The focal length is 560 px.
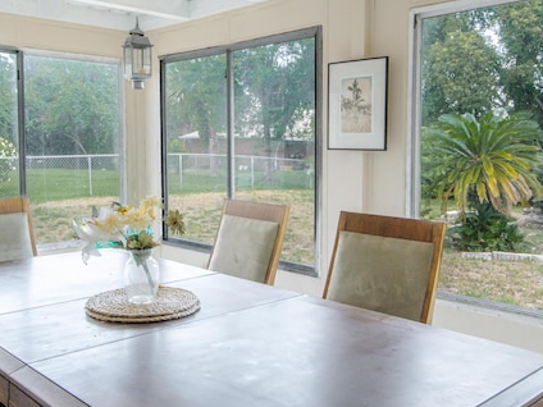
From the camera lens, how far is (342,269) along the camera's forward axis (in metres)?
2.36

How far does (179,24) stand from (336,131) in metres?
1.92

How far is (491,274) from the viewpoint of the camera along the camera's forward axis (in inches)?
117

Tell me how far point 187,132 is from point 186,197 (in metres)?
0.56

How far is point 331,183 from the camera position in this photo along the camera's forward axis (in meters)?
3.57

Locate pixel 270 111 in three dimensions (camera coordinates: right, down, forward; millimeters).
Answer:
(-6, -661, 3987)

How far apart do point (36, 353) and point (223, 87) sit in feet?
10.2

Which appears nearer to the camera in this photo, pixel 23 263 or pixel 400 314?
pixel 400 314

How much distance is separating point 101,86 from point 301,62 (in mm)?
2010

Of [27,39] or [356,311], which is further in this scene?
[27,39]

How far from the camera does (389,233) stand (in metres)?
2.27

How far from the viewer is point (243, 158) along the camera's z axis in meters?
4.24

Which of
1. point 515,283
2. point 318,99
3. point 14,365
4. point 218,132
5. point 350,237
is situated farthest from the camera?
point 218,132

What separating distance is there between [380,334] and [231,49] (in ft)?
9.85

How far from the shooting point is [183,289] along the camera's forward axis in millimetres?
2225

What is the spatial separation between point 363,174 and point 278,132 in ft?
2.74

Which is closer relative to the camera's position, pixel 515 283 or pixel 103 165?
pixel 515 283

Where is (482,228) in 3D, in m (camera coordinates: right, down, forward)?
(1.12, 0.13, 3.01)

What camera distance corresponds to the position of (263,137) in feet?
13.4

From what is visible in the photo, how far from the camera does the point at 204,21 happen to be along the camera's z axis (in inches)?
172

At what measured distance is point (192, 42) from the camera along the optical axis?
14.7 feet

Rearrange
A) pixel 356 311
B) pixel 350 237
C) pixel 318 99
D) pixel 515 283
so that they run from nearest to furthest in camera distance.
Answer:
pixel 356 311 → pixel 350 237 → pixel 515 283 → pixel 318 99

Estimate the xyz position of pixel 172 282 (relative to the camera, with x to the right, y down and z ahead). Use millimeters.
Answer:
(-428, 338, 2398)
